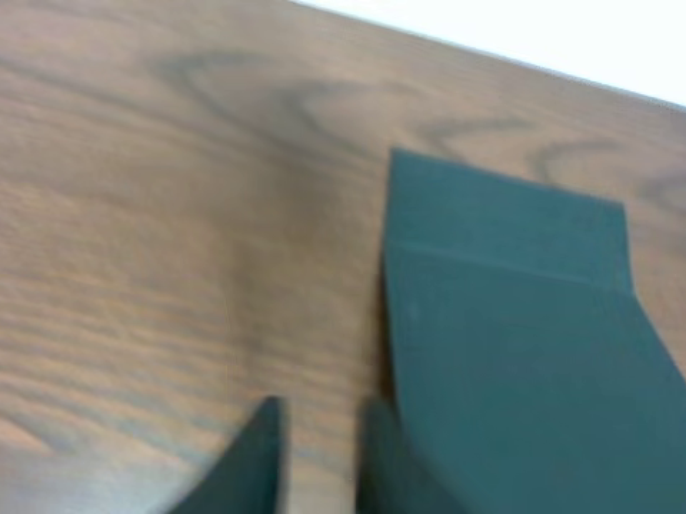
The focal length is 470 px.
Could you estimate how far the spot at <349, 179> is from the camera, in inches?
13 in
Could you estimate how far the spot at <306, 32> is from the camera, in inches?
14 in
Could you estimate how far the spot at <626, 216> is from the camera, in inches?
15 in
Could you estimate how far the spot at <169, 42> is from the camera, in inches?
13 in
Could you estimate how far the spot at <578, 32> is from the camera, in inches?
15 in
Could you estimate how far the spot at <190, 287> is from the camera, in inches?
11 in
